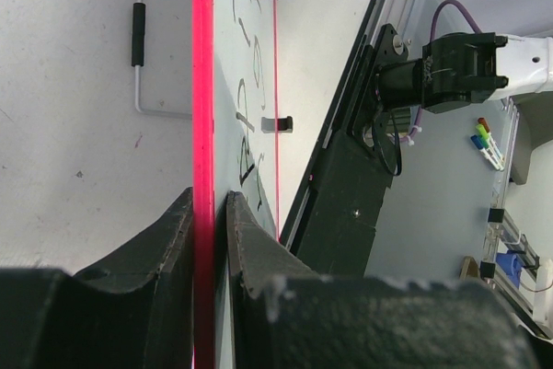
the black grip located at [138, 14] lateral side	Left.
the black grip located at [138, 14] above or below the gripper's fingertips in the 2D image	Above.
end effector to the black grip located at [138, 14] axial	8.8 inches.
